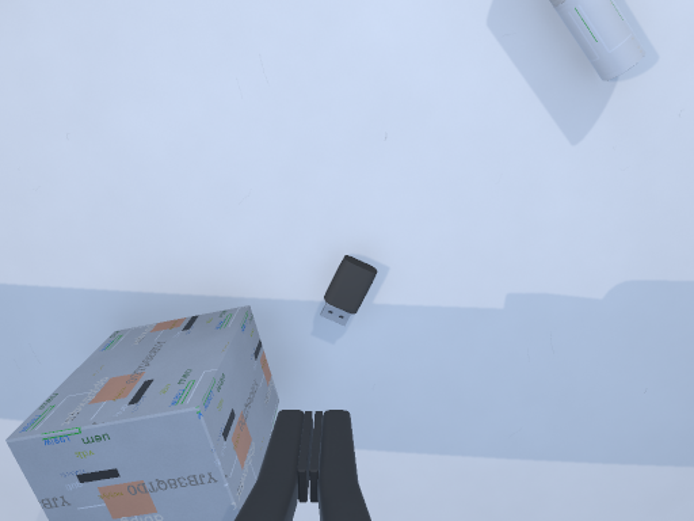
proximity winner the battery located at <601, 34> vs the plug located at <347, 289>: The battery.
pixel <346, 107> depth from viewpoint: 22.4 cm.
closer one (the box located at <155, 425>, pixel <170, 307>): The box located at <155, 425>.
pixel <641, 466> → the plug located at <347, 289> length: 20.9 cm.
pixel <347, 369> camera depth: 27.1 cm.
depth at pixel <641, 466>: 28.8 cm.
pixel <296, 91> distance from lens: 22.3 cm.
